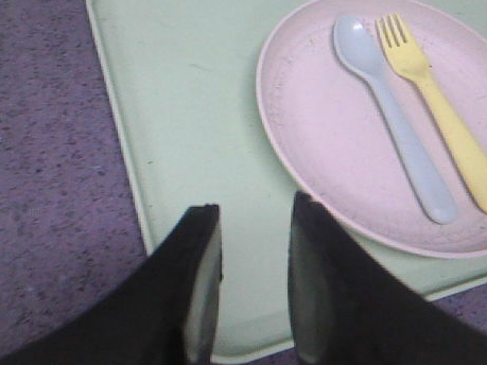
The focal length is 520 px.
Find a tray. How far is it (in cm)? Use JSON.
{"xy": [181, 28], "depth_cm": 35.7}
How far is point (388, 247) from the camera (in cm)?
30.2
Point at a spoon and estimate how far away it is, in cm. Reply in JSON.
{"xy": [358, 52], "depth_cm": 36.5}
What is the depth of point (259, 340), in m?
0.258
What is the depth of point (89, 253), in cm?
26.5
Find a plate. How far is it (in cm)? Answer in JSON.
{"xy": [323, 119], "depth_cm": 33.8}
